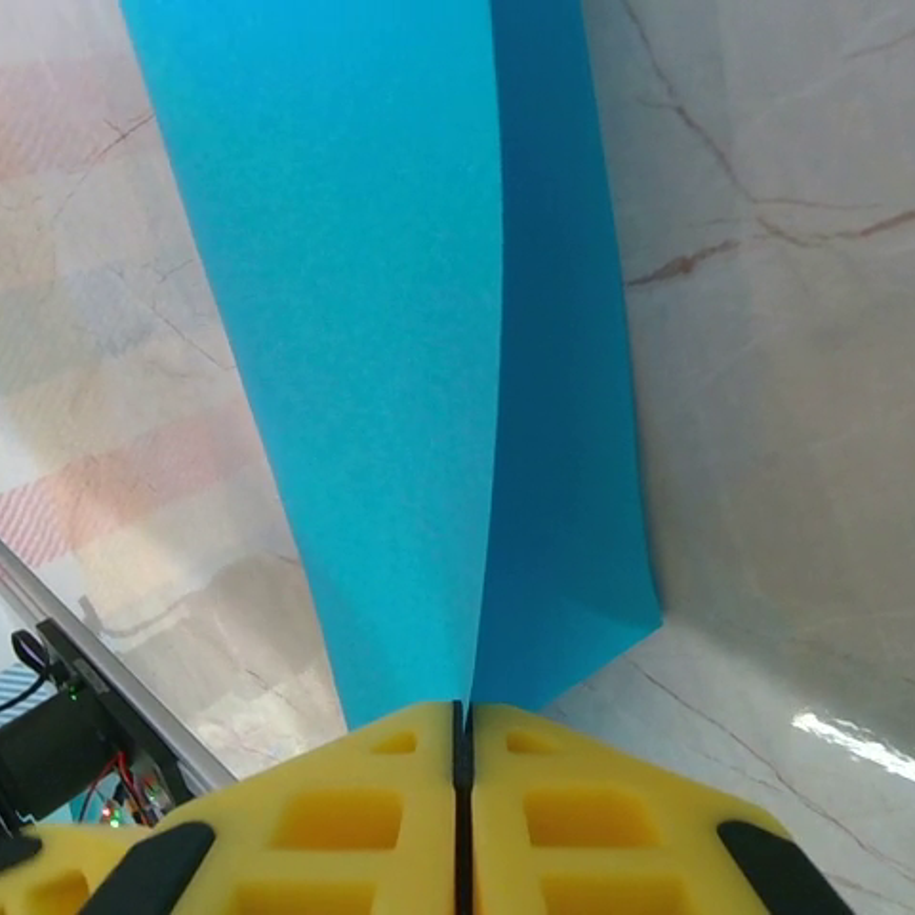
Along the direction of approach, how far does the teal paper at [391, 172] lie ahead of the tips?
Still 0.033m.
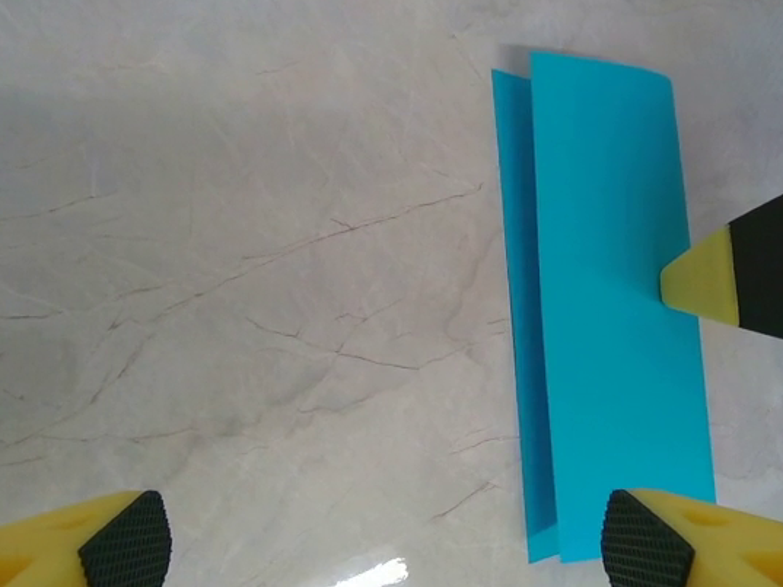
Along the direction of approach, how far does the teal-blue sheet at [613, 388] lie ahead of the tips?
Still 0.116m.
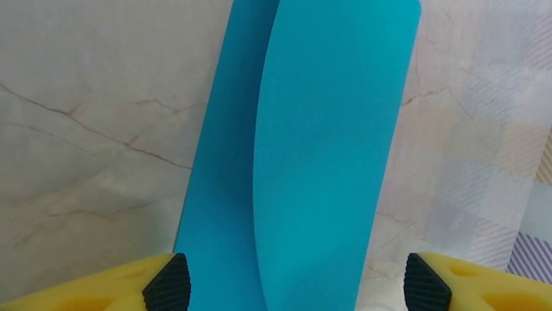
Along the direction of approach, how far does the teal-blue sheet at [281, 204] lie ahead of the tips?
Still 0.030m.
